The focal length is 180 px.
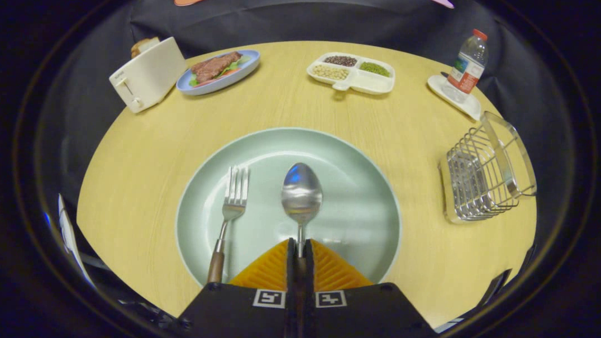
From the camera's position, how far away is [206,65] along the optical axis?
0.299 meters

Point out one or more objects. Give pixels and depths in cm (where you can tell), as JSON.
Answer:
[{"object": "wire cutlery holder", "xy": [483, 176]}, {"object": "water bottle", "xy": [467, 64]}, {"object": "fork", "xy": [230, 212], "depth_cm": 15.9}, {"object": "spoon", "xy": [301, 196], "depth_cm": 15.5}, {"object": "white toaster", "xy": [148, 75]}, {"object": "pale green plate", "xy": [357, 223], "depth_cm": 15.0}]

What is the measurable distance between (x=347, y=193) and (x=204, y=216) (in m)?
0.146

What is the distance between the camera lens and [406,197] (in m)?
0.167

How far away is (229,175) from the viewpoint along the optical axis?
0.178m

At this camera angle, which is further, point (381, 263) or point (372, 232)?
point (372, 232)

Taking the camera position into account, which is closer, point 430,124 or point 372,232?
point 372,232

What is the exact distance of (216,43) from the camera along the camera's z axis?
1.624ft

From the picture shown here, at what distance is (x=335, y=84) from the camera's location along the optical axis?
25.0 centimetres

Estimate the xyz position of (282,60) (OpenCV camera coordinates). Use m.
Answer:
(-0.046, -0.297, 0.351)

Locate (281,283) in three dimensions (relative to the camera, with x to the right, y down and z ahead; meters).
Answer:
(-0.011, 0.073, 0.080)

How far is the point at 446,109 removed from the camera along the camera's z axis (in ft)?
0.821

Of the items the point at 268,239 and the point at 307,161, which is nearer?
the point at 268,239

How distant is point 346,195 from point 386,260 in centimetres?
8.0

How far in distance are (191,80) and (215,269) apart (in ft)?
1.351

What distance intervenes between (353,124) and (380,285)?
0.213 m

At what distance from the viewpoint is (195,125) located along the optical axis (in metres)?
0.242

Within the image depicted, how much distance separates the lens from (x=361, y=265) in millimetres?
127
